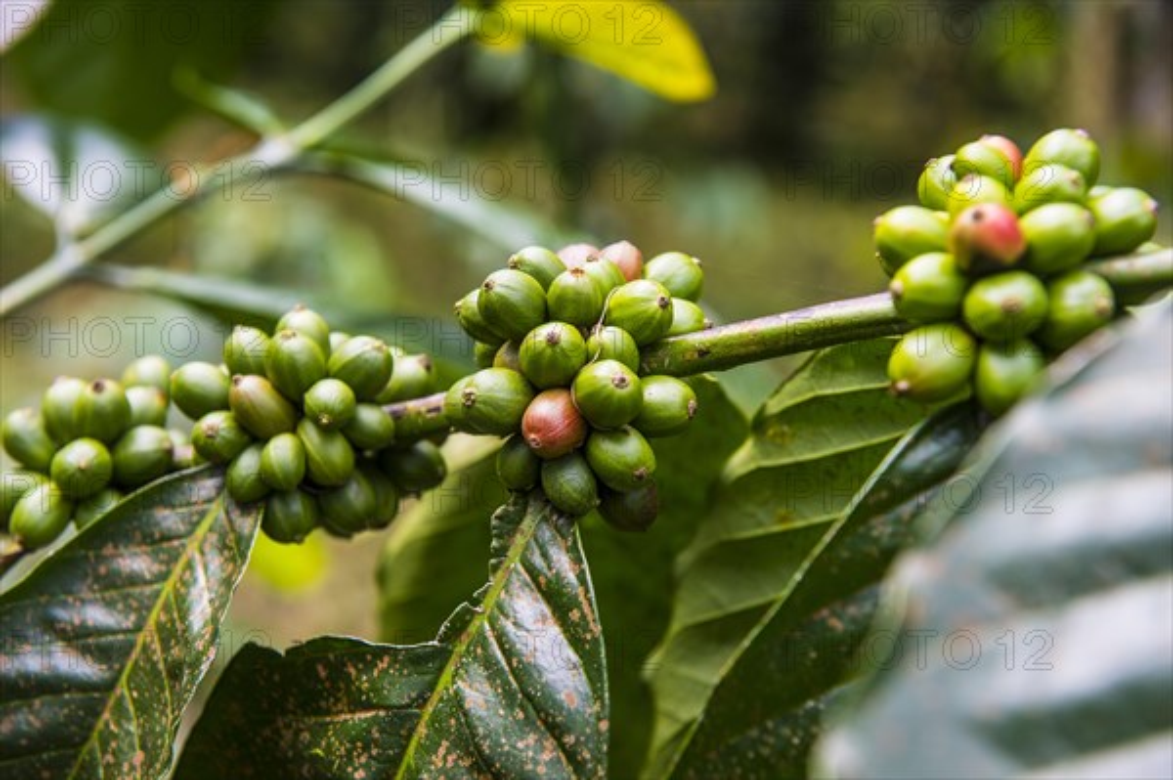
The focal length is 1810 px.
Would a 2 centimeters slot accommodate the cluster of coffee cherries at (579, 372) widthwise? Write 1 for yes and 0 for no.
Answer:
0
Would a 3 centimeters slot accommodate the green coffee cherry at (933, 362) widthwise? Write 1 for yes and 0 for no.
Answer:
1
